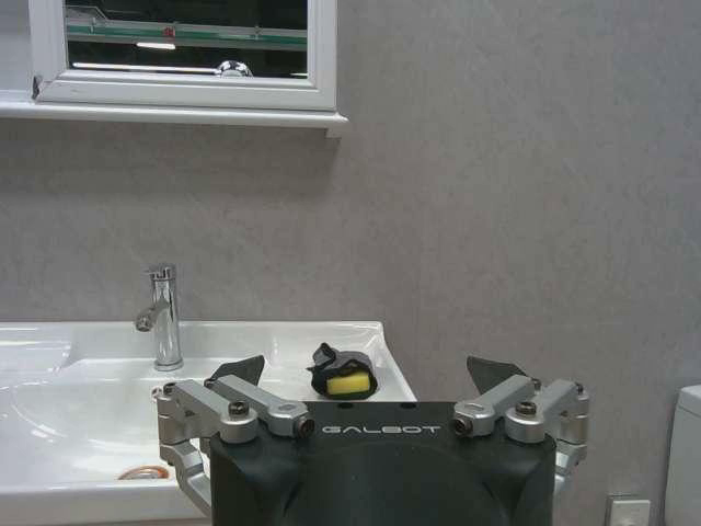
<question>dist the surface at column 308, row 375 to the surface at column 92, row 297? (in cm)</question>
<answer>45.1</answer>
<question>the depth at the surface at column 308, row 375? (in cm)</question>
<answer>75.8</answer>
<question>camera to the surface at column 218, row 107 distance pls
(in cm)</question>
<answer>71.1</answer>
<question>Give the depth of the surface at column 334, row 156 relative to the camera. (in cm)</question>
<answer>83.8</answer>
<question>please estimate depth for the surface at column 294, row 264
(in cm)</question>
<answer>85.5</answer>
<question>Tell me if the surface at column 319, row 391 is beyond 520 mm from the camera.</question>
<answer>Yep.</answer>
